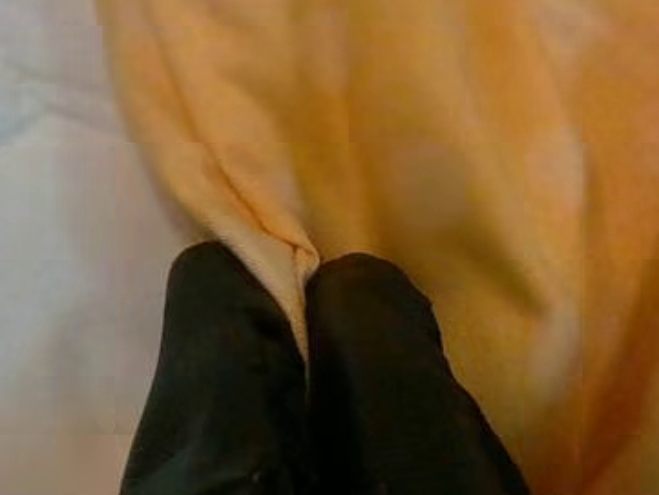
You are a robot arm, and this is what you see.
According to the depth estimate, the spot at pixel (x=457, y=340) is 0.091 metres from the camera.
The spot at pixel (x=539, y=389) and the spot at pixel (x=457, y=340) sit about 0.010 metres from each other.
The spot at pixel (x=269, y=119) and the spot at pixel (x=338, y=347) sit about 0.036 metres from each other.
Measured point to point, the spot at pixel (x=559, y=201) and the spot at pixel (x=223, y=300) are 0.044 metres apart.
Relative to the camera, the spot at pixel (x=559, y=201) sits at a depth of 0.094 metres.
